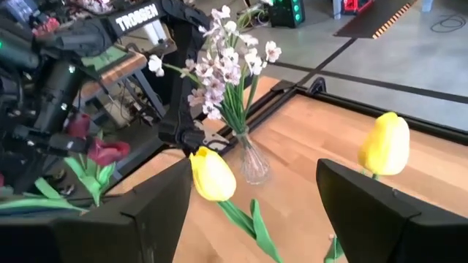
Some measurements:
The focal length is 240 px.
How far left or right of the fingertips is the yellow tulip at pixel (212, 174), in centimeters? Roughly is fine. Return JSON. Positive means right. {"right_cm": -3}
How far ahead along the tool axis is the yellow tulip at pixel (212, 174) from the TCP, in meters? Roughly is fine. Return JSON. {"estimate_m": 0.07}
